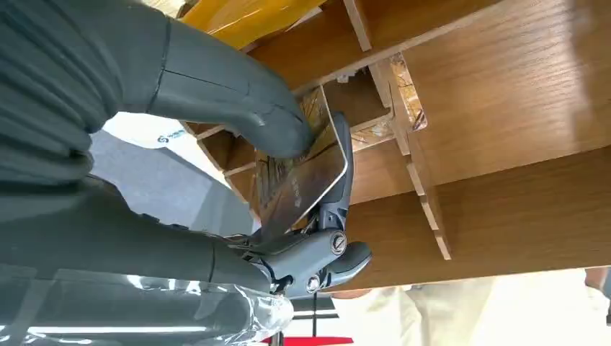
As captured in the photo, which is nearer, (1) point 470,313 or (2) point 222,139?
(2) point 222,139

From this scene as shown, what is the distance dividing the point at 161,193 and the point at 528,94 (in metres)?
2.13

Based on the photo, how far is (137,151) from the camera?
160.5cm

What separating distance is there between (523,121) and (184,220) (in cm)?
247.5

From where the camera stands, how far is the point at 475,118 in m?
0.17

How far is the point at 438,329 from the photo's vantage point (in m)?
0.62

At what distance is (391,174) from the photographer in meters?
0.21

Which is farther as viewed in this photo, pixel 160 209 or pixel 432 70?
pixel 160 209

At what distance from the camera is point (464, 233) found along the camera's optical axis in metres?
0.19

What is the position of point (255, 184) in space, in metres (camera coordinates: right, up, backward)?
(-0.032, -0.006, -0.198)

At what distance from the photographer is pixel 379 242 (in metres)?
0.21

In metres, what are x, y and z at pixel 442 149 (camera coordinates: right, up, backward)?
(0.085, 0.016, -0.193)

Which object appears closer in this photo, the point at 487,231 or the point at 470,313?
the point at 487,231

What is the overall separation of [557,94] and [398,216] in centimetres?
11.1

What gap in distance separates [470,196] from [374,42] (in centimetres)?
12.6

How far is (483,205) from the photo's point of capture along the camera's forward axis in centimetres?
18.9

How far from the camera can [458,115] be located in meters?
0.18
